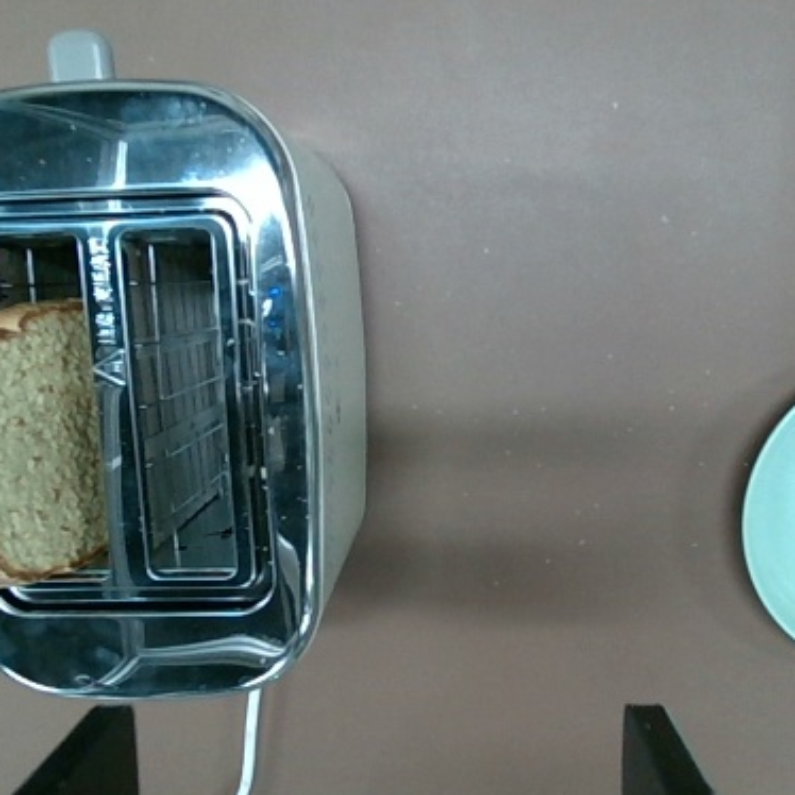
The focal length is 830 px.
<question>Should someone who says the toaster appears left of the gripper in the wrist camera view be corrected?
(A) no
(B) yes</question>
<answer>A</answer>
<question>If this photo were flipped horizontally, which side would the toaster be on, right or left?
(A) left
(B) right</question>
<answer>B</answer>
